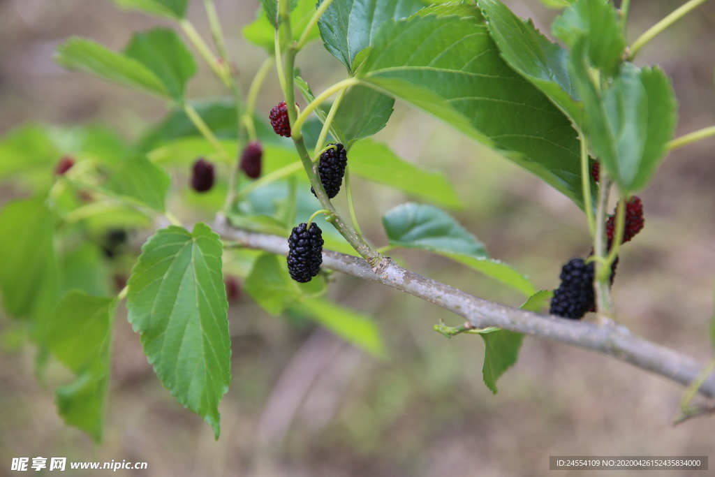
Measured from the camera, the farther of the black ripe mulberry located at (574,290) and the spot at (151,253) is the spot at (151,253).
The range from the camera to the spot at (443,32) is 0.25 metres.
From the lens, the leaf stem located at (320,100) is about 0.24 metres away.
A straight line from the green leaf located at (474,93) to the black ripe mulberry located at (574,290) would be 0.08 metres long.
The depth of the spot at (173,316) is 0.30 metres.
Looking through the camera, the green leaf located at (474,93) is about 0.26 metres away.
